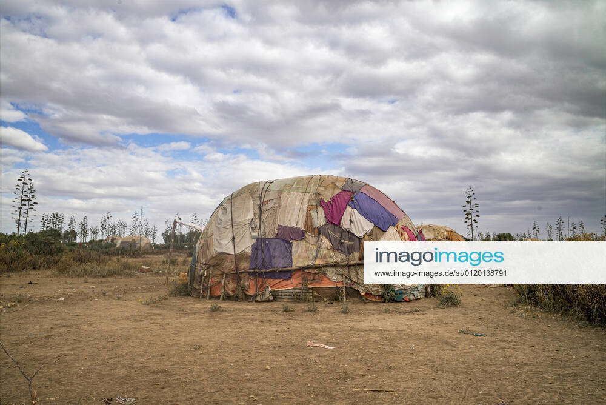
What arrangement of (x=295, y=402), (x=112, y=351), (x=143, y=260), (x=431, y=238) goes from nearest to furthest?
(x=295, y=402) → (x=112, y=351) → (x=431, y=238) → (x=143, y=260)

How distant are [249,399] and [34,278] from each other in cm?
1808

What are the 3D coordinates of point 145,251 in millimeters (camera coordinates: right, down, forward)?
(-17430, 5407, 42062)

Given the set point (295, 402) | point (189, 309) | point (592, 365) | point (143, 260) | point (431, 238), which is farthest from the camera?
point (143, 260)

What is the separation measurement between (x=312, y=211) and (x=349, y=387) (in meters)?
8.63

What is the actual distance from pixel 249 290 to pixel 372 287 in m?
4.25

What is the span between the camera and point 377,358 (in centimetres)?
642

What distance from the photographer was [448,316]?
10008 mm

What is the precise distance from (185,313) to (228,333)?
3.15m

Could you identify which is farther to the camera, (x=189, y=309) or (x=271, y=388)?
(x=189, y=309)

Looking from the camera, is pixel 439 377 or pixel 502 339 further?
pixel 502 339

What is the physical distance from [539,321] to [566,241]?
3256mm

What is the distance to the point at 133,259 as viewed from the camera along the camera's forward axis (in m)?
32.2

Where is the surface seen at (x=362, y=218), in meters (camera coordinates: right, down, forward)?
(2.08, 0.56, 13.22)

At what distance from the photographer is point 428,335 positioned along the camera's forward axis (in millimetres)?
7859

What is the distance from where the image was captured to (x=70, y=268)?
2073cm

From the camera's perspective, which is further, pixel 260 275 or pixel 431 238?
pixel 431 238

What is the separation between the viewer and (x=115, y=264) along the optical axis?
23.6 m

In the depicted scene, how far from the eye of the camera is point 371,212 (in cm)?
1340

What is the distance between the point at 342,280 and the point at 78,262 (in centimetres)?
1783

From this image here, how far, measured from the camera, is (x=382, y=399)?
4.78 m

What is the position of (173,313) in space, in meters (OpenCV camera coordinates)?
(-3.70, 3.18, 10.84)

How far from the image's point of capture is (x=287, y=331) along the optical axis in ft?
27.6
